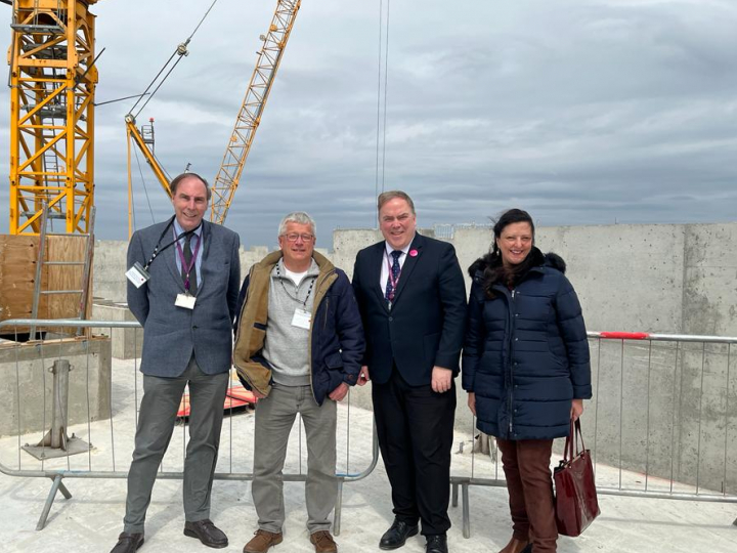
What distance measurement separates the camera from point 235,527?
12.0ft

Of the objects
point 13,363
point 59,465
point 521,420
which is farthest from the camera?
point 13,363

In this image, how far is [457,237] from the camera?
6574 millimetres

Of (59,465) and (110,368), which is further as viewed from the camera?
(110,368)

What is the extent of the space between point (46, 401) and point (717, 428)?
6458 mm

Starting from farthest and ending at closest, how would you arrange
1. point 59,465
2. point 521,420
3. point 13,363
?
1. point 13,363
2. point 59,465
3. point 521,420

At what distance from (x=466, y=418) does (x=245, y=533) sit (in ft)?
11.2

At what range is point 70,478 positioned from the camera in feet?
14.5

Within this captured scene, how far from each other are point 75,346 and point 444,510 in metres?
4.72

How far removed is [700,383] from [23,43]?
501 inches

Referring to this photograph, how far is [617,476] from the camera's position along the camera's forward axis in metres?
5.19

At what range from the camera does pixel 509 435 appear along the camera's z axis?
9.45 feet

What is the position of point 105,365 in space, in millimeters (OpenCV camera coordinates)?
(-2969, 1001, 6465)

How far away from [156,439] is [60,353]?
359cm

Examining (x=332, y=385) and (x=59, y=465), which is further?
(x=59, y=465)

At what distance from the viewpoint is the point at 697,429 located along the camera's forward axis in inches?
199

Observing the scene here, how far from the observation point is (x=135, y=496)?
3259 mm

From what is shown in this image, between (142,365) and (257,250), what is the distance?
1310 cm

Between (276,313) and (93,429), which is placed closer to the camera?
(276,313)

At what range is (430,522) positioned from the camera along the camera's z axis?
3.23 meters

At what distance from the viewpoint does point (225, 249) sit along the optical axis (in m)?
3.33

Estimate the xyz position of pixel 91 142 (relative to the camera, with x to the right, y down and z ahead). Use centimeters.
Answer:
(-603, -291, 1245)

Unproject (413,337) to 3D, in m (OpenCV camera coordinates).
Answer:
(0.24, 0.33, 3.10)
